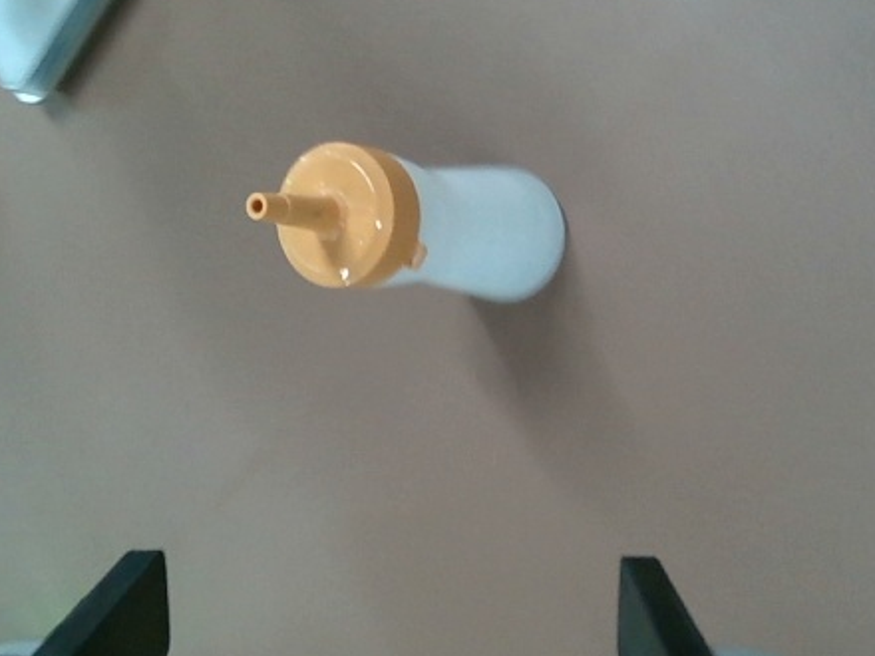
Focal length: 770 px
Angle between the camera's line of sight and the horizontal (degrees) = 60
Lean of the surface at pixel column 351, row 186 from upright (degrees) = 81
